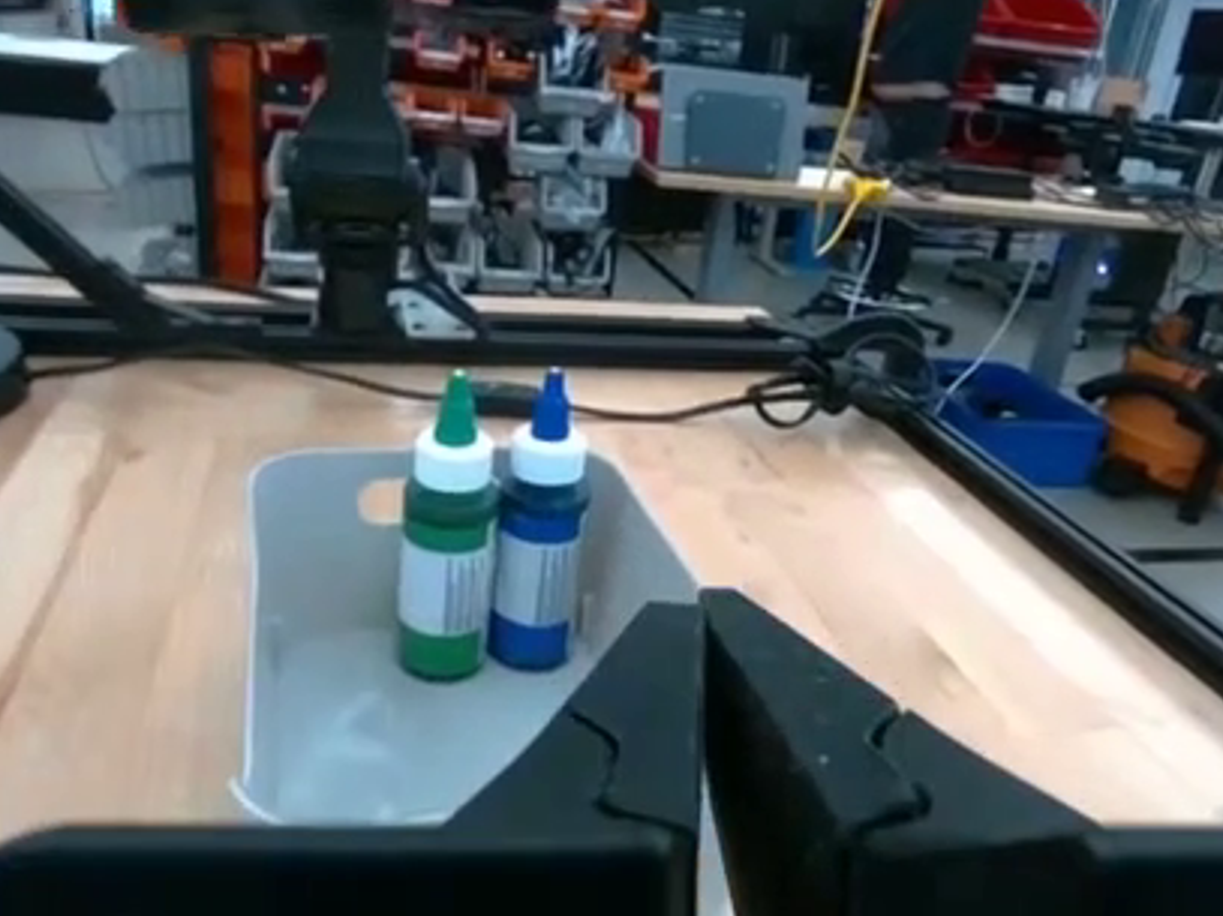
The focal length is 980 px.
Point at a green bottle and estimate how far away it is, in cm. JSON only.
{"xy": [440, 566], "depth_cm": 34.5}
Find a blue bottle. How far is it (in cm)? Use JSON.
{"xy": [536, 563], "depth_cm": 35.9}
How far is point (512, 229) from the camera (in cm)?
226.5
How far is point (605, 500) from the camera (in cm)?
38.1
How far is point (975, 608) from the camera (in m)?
0.474
